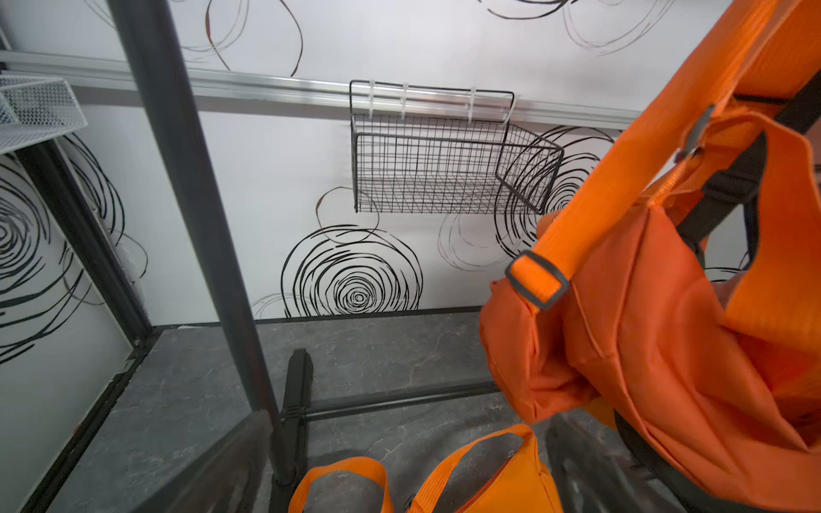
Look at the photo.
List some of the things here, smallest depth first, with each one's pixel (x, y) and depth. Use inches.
black metal rack: [148, 36]; 4.9 in
black wire basket: [415, 149]; 19.7 in

